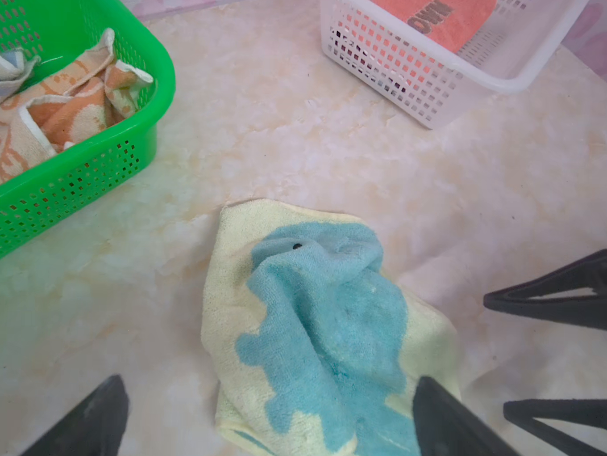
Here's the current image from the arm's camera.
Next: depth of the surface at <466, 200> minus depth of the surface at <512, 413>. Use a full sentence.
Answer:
The depth offset of the surface at <466, 200> relative to the surface at <512, 413> is 0.12 m.
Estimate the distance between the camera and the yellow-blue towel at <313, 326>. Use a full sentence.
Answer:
The range from the camera to the yellow-blue towel at <313, 326> is 0.23 m.
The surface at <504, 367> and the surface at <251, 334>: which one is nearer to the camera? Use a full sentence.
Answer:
For the surface at <504, 367> versus the surface at <251, 334>, closer to the camera is the surface at <251, 334>.
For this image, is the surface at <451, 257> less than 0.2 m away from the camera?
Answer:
No
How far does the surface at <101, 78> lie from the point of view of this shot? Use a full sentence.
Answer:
The depth at the surface at <101, 78> is 0.27 m.
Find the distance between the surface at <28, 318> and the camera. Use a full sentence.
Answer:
Along the camera's viewing axis, the surface at <28, 318> is 0.23 m out.
